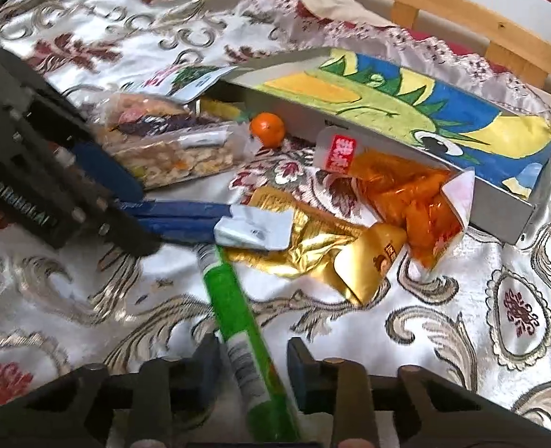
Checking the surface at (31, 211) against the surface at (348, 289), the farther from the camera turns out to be the surface at (348, 289).
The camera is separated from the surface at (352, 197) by 24.6 cm.
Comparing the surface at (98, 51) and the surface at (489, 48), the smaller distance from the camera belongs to the surface at (98, 51).
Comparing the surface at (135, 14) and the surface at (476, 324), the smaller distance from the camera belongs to the surface at (476, 324).
